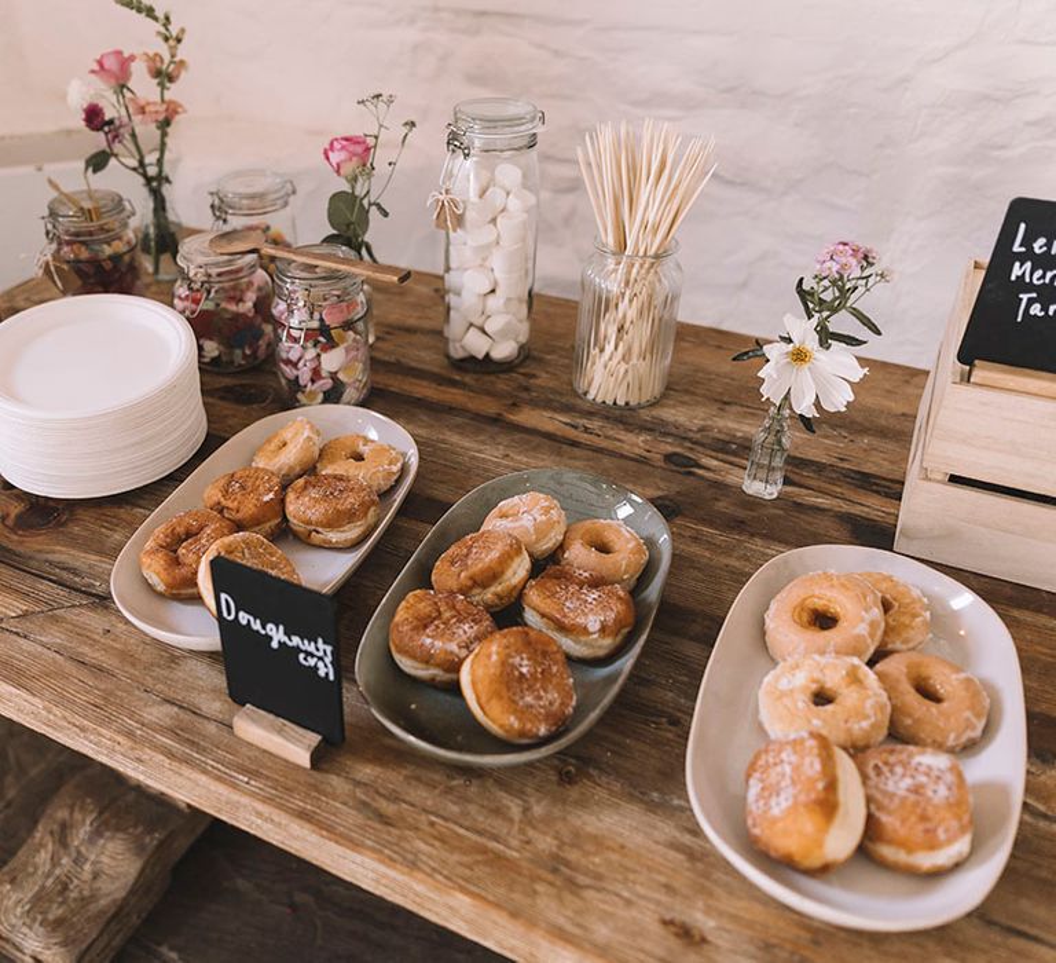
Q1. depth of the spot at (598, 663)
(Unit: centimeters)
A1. The spot at (598, 663) sits about 105.0cm away.

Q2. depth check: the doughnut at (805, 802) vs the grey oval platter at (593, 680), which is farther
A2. Looks like the grey oval platter.

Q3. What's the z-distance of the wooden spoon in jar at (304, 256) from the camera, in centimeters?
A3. 130.3cm.

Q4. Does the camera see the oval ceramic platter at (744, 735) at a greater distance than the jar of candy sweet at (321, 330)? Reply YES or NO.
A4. NO

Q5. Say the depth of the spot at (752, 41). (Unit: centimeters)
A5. The spot at (752, 41) sits about 148.9cm away.

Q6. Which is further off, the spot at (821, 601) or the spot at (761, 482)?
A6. Farther: the spot at (761, 482)

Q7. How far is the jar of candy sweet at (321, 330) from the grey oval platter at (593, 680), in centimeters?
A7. I'd say 45.2cm.

